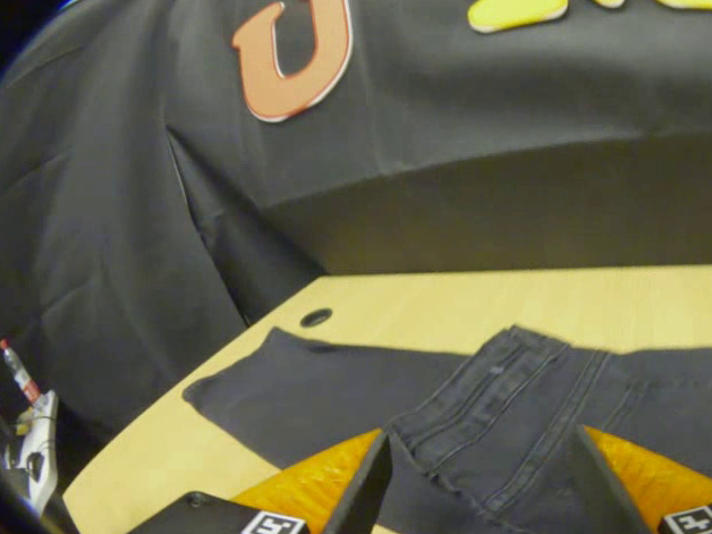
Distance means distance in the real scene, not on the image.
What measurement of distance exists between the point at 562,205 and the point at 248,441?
476 millimetres

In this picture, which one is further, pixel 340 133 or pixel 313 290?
pixel 313 290

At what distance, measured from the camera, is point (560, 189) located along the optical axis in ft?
1.268

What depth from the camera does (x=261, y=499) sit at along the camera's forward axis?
8.5 cm

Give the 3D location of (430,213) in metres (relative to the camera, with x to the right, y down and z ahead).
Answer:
(0.107, -0.091, 0.535)

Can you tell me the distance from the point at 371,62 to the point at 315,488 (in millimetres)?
571

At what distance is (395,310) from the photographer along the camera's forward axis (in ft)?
1.705

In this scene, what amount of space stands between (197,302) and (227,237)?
7.15 inches

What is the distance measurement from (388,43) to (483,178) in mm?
276

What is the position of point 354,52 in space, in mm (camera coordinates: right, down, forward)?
(-34, -378, 493)

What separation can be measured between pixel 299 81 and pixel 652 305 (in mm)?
664

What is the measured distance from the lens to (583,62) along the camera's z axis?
293 mm

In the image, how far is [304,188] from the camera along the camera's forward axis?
663 millimetres

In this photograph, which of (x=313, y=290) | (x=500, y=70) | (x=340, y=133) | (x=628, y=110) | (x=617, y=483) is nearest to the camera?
(x=617, y=483)

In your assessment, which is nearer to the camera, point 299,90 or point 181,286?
point 299,90

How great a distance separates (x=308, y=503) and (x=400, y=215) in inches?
20.62

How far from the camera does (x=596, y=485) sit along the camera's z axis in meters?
0.076

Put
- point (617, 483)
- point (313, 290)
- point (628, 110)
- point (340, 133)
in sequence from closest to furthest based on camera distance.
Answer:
point (617, 483) < point (628, 110) < point (340, 133) < point (313, 290)

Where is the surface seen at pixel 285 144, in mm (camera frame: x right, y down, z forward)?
(-146, -255, 653)

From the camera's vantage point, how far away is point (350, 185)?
59.4 centimetres

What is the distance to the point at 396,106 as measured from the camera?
48.2 centimetres

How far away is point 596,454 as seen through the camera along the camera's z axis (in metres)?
0.086

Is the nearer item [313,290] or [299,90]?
[299,90]
